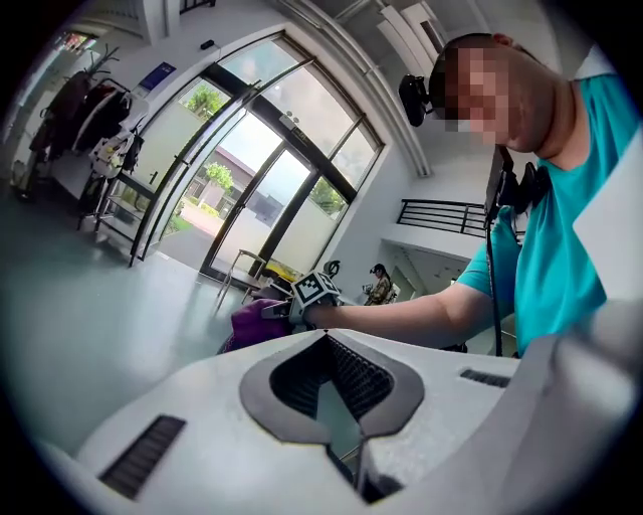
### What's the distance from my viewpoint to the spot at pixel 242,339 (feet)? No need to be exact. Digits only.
1

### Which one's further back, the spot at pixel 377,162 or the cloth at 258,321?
spot at pixel 377,162

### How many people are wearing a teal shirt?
Just one

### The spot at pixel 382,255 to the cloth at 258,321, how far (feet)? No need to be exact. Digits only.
12

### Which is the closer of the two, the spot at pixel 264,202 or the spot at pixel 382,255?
spot at pixel 264,202

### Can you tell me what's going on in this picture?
A person in a teal short-sleeved shirt reaches out an arm wearing a device with a black-and-white marker cube in a bright room with big glass doors, seen through a fisheye lens.

